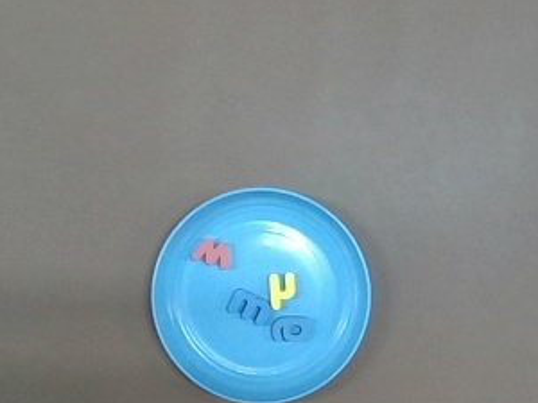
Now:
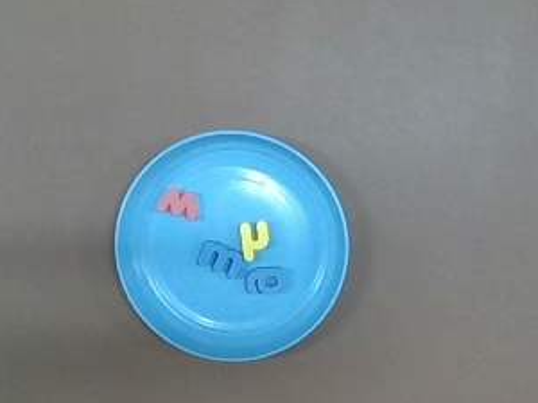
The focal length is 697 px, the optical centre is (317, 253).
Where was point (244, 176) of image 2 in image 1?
[275, 230]
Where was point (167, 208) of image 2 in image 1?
[202, 257]
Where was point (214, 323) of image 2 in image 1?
[240, 367]
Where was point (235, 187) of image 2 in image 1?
[266, 240]
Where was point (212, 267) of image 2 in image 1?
[241, 314]
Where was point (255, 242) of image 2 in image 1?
[282, 292]
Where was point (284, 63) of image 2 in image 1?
[317, 128]
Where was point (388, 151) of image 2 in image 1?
[409, 213]
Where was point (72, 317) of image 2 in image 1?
[105, 356]
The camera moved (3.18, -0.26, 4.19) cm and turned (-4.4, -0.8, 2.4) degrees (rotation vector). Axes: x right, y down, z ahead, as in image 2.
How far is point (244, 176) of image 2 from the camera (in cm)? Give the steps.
Match in image 1: (275, 230)
Lens distortion: small
With the camera's turn undone = (275, 230) rotated by (4.4, 0.8, -2.4) degrees = (283, 178)
Parallax in x = 283 - 244 = 39 px
Pixels from centre = 283 - 317 = -34 px
Depth = (focal length · move right - pixels from centre · move ahead) / parallax = (697 · 3.18 - (-34) · 4.19) / 39 = (2216.46 - (-142.46)) / 39 = 2358.92 / 39 = 60.5 cm
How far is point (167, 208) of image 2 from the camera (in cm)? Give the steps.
Match in image 1: (202, 257)
Lens distortion: small
With the camera's turn undone = (202, 257) rotated by (4.4, 0.8, -2.4) degrees = (211, 208)
Parallax in x = 211 - 167 = 44 px
Pixels from centre = 211 - 317 = -106 px
Depth = (focal length · move right - pixels from centre · move ahead) / parallax = (697 · 3.18 - (-106) · 4.19) / 44 = (2216.46 - (-444.14)) / 44 = 2660.6 / 44 = 60.5 cm
